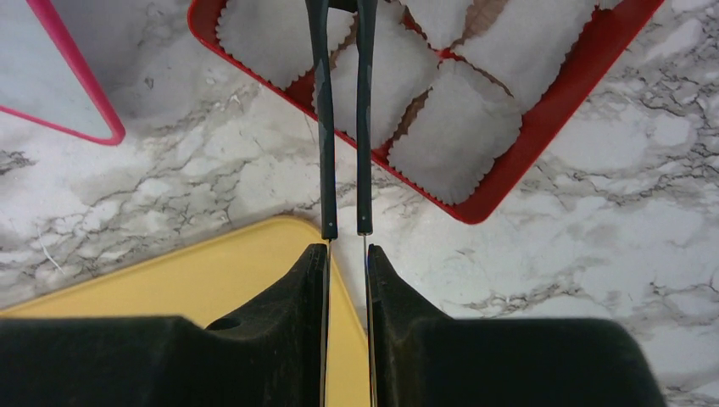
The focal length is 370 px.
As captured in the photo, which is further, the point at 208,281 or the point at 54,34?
the point at 208,281

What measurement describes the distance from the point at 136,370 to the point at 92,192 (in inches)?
11.67

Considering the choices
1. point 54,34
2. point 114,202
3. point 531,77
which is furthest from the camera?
point 114,202

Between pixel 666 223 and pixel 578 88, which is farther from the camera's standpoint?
pixel 666 223

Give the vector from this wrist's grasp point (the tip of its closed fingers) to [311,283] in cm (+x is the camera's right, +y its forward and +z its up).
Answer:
(-0.9, -4.7, -0.3)

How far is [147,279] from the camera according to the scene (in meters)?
0.285

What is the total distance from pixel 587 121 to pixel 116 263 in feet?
1.224

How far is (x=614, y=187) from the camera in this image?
0.286 metres

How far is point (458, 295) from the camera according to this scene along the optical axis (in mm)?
307

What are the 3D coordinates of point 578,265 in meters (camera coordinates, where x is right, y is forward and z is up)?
(0.181, 0.304, -0.050)

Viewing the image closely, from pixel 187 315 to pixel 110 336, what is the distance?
0.299 meters

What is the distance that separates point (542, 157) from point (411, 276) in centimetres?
13.6

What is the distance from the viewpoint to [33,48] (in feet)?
0.524

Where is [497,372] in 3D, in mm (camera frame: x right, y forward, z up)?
(11, 30, -14)

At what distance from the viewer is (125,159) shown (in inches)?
10.28

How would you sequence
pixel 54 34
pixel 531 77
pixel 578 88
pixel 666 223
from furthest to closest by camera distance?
pixel 666 223, pixel 531 77, pixel 578 88, pixel 54 34

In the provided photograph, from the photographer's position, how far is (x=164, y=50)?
0.242 metres

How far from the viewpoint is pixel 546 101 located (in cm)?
23.9

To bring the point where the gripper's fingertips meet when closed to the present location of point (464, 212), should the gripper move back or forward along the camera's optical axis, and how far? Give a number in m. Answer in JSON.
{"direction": "forward", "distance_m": 0.091}

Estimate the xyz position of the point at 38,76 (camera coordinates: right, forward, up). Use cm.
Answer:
(-16.0, 18.1, 6.4)

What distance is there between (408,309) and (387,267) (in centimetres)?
3.3

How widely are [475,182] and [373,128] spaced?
3.19 inches

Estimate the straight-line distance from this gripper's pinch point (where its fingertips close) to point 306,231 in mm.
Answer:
135

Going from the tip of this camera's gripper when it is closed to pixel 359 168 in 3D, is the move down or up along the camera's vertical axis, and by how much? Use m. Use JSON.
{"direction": "up", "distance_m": 0.033}

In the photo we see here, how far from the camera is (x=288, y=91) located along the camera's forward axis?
9.40 inches

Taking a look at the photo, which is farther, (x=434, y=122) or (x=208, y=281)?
(x=208, y=281)

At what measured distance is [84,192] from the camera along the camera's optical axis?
0.875 ft
